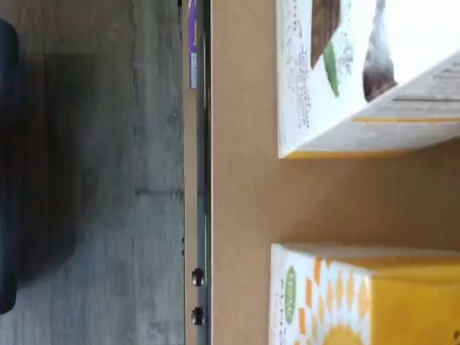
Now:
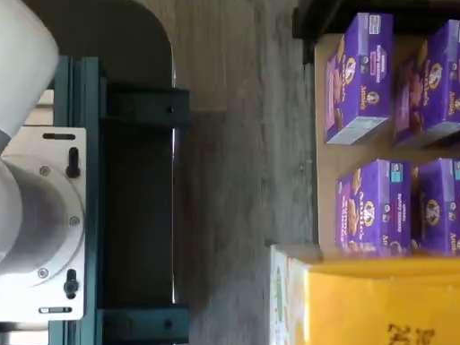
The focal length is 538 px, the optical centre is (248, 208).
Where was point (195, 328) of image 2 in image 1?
[60, 276]
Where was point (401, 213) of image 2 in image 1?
hidden
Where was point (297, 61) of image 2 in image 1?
[172, 2]
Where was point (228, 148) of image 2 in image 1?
[97, 93]
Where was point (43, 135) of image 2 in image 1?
out of view
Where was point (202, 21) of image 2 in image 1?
out of view
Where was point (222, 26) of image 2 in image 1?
out of view
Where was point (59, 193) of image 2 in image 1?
out of view
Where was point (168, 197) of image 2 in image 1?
out of view
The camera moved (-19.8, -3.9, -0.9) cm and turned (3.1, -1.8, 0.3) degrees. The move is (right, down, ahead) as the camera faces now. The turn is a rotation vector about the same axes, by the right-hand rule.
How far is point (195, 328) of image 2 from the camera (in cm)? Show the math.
Same point in image 1: (60, 276)
Lens distortion: small
With the camera's turn undone = (60, 276) rotated by (-3.1, 1.8, -0.3) degrees = (78, 306)
Parallax in x = 78 - 195 = -117 px
Pixels from centre = 78 - 248 = -170 px
Depth = (focal length * move right - pixels from centre * move ahead) / parallax = (538 * (-19.8) - (-170) * (-0.9)) / (-117) = (-10652.4 - 153) / (-117) = -10805.4 / (-117) = 92.4 cm
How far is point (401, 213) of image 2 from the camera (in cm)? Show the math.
Same point in image 1: hidden, so can't triangulate
Depth ≈ 70.7 cm
